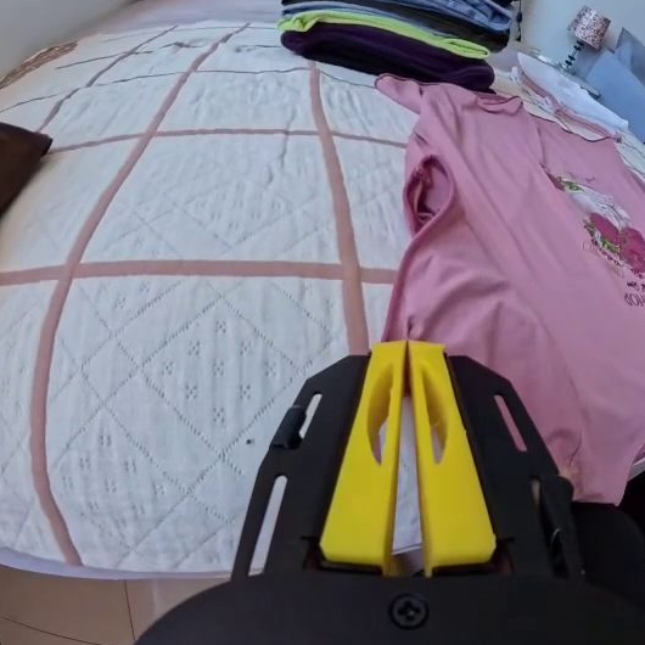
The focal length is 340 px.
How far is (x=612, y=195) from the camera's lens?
14.72 inches

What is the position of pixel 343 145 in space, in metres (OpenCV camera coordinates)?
(0.015, -0.174, 0.315)

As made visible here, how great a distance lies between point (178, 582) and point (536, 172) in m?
0.525

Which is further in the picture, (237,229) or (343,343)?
(237,229)

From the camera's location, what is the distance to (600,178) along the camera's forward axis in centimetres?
40.1

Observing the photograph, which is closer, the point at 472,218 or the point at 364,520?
the point at 364,520

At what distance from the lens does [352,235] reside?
0.237m

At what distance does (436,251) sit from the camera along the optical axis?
9.07 inches

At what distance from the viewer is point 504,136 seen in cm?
38.8

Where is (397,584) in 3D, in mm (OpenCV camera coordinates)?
(11, 44, 46)

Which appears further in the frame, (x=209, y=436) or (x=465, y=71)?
(x=465, y=71)

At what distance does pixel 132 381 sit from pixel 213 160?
0.204m

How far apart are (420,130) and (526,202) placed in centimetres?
14.1

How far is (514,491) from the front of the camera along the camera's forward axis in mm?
61

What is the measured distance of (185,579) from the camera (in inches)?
6.72

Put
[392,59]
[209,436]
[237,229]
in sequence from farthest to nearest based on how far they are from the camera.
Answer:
1. [392,59]
2. [237,229]
3. [209,436]

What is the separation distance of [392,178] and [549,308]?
17.5cm

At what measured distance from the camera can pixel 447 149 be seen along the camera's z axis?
0.314 metres

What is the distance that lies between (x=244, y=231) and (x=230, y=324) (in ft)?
0.235

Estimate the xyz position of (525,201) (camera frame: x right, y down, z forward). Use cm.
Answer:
(20.0, -12.9, 29.6)

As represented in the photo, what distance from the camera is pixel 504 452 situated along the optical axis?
0.232 feet

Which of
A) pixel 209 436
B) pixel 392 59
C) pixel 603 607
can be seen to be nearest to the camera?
pixel 603 607
